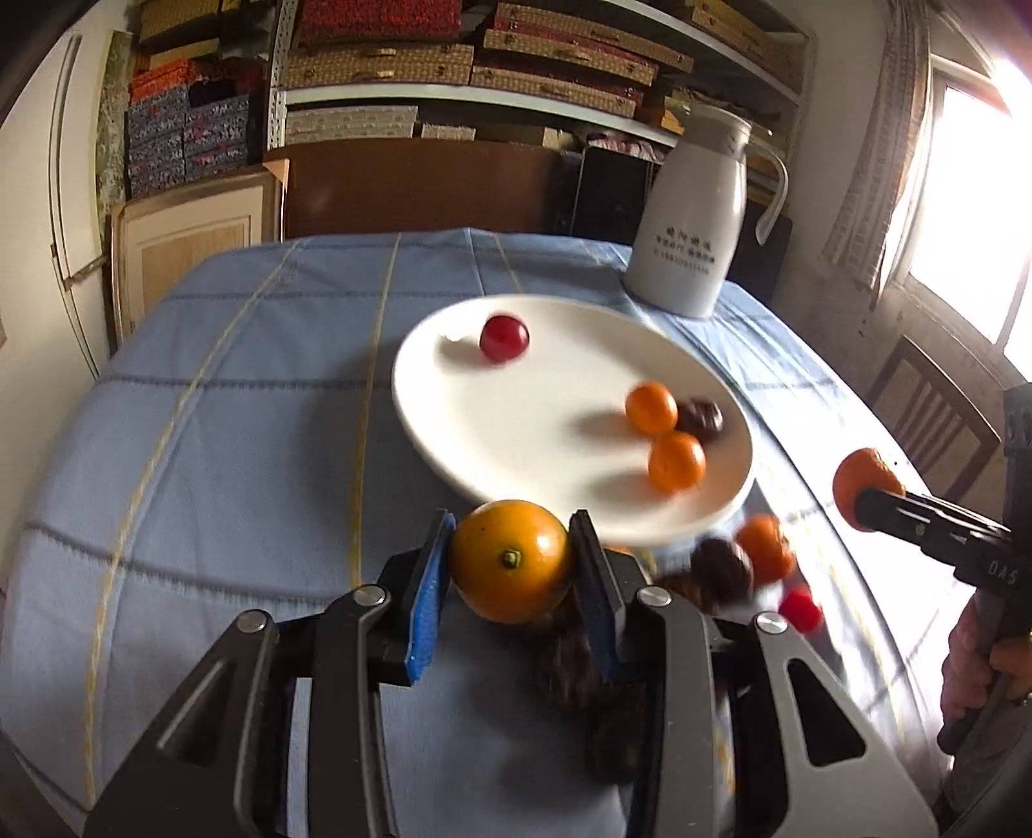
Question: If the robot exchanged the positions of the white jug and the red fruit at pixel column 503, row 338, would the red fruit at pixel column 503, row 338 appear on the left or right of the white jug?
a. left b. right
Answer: b

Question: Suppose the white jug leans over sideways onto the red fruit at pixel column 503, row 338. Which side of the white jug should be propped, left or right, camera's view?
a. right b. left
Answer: b

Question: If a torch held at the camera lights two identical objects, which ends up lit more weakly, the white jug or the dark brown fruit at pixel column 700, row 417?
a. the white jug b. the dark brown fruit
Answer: a

